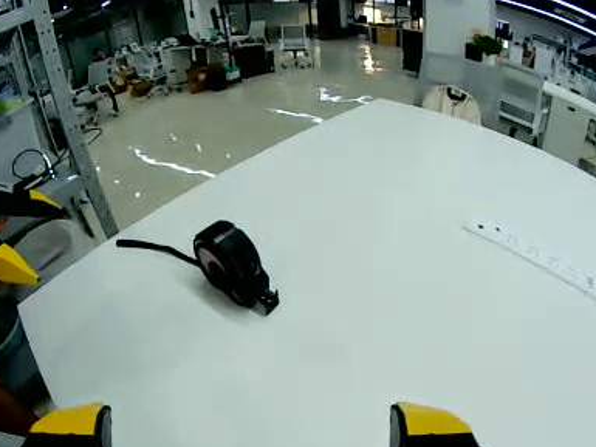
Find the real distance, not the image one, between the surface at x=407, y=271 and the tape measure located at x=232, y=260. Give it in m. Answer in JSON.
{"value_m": 0.227}
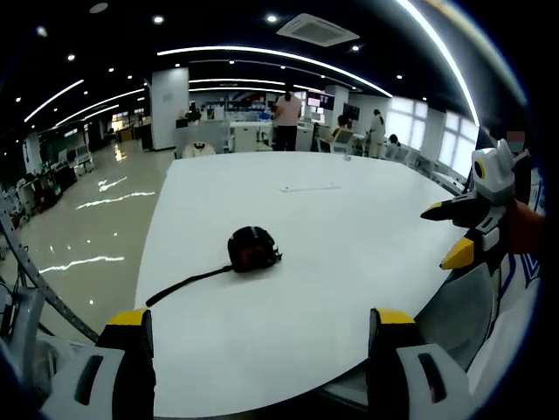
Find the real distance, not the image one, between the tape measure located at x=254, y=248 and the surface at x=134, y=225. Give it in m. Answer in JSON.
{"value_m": 2.154}
